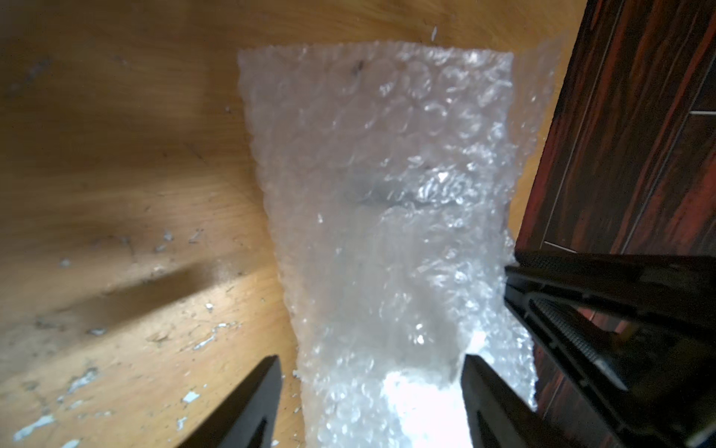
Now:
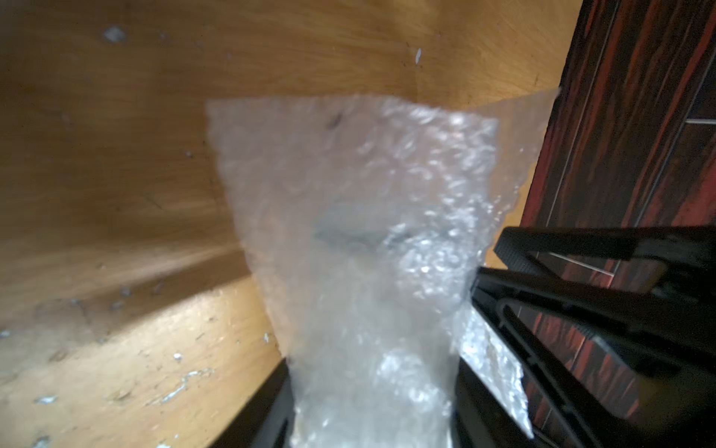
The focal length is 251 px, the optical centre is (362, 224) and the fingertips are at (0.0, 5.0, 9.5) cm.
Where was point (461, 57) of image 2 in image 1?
[473, 39]
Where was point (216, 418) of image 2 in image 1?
[240, 373]
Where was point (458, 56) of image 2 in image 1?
[471, 38]
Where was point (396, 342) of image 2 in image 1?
[411, 293]
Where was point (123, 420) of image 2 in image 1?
[160, 362]
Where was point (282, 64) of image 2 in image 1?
[311, 30]
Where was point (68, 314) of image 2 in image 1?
[118, 252]
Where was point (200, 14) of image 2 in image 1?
out of view
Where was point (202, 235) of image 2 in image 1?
[235, 189]
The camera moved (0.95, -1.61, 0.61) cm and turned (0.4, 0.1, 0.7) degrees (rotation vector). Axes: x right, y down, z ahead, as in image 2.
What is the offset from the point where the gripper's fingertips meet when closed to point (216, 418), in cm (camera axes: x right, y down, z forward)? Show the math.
Match in image 1: (240, 373)
Lens distortion: small
Corrected for the turn = (240, 373) rotated by (-0.4, -0.1, -0.7) degrees = (241, 377)
Disparity in y = 377 - 418 = -41 px
Pixels from centre = 377 - 224 = 153 px
Depth = (focal length · move down - pixels from centre · move ahead) / disparity = (251 · (-1.61) - 153 · 0.61) / (-41) = (-404.11 - 93.33) / (-41) = -497.44 / (-41) = 12.1 cm
Right of the camera ≈ -7.1 cm
Down from the camera ≈ 8.8 cm
From the fingertips = (right, down, depth) - fingertips = (-7.1, 8.8, 12.1) - (0.0, 5.0, 9.5) = (-7.1, 3.8, 2.6) cm
Between the fingers? no
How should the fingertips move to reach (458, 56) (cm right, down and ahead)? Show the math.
Match in image 1: (471, 38)
Lens distortion: small
Corrected for the turn = (471, 38) rotated by (-0.4, -0.1, -0.7) degrees = (468, 40)
Disparity in y = 40 - 56 = -16 px
Pixels from centre = 40 - 224 = -184 px
Depth = (focal length · move down - pixels from centre · move ahead) / disparity = (251 · (-1.61) - (-184) · 0.61) / (-16) = (-404.11 - (-112.24)) / (-16) = -291.87 / (-16) = 18.2 cm
Right of the camera ≈ 7.0 cm
Down from the camera ≈ -11.4 cm
From the fingertips = (right, down, depth) - fingertips = (7.0, -11.4, 18.2) - (0.0, 5.0, 9.5) = (7.0, -16.4, 8.7) cm
Between the fingers? no
